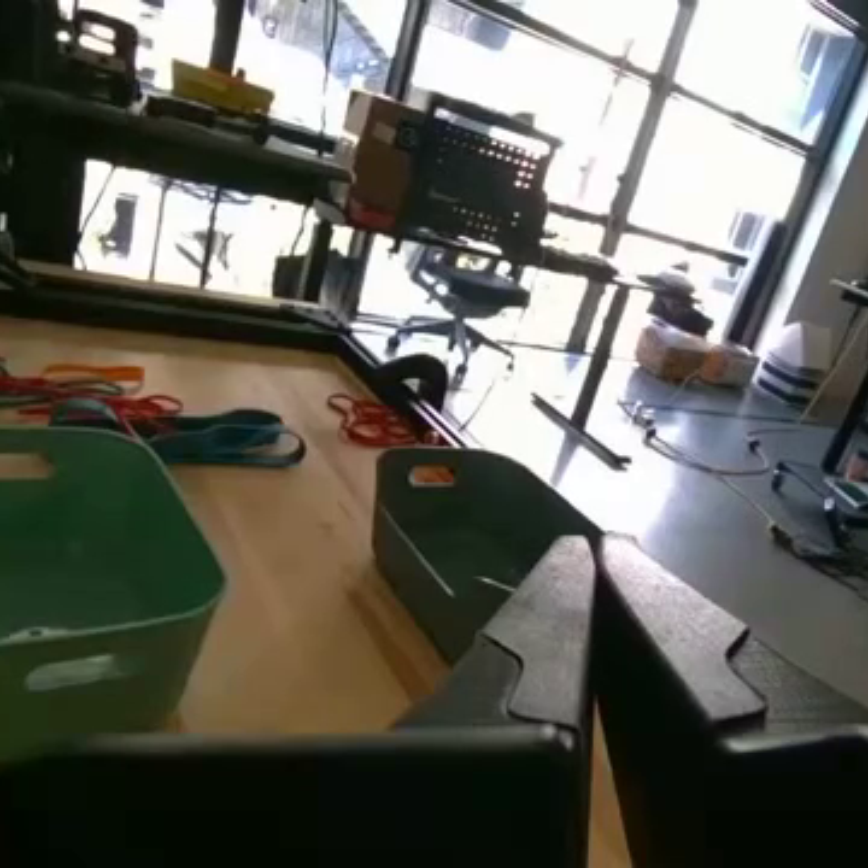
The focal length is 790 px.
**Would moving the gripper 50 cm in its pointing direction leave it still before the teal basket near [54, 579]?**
no

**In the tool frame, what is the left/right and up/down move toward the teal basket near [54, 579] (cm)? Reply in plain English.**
22.5 cm left and 12.9 cm down in the end effector's frame.

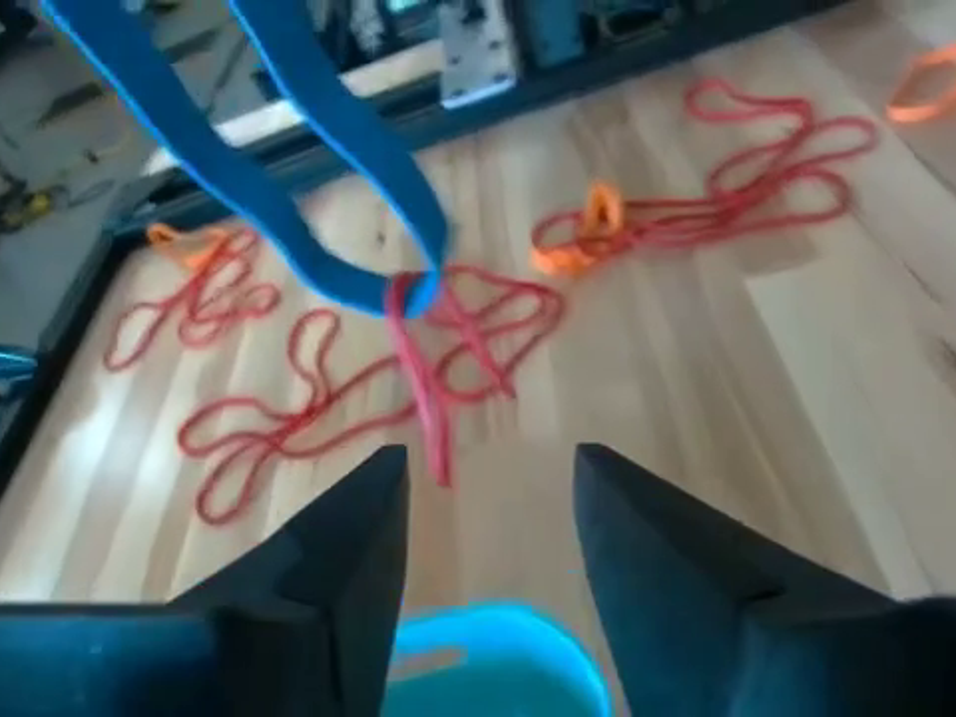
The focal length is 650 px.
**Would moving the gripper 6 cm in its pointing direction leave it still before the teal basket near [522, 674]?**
no

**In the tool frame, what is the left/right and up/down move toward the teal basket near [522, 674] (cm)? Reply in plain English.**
1.2 cm right and 8.3 cm down in the end effector's frame.

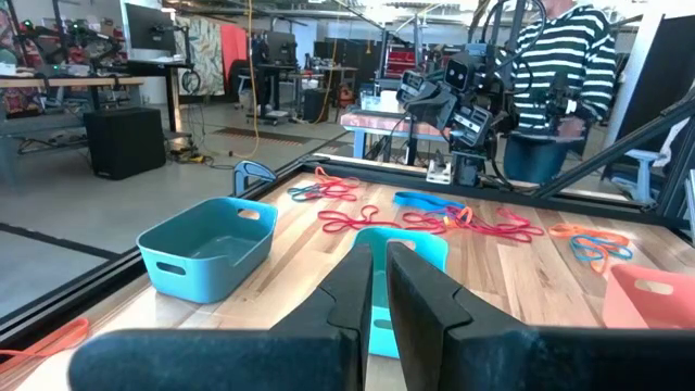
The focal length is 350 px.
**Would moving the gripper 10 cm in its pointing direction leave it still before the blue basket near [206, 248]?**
yes

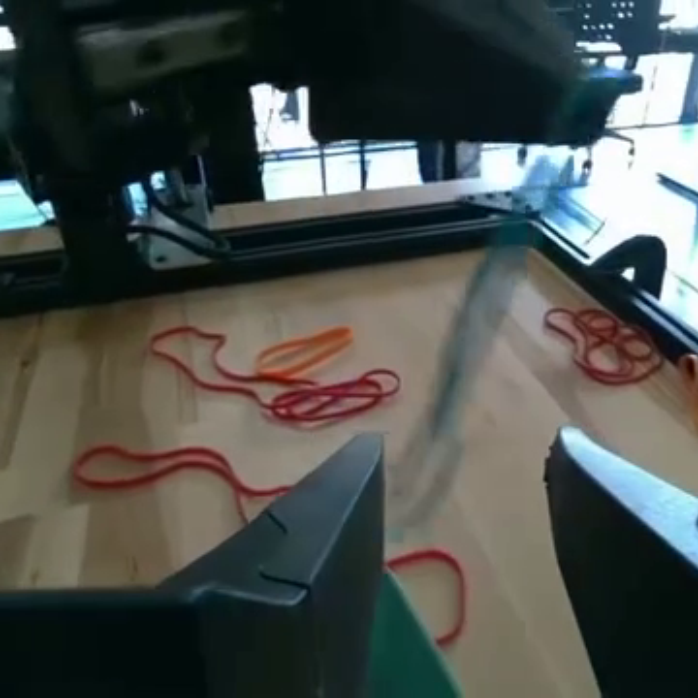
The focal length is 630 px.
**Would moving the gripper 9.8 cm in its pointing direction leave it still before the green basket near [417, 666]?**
no

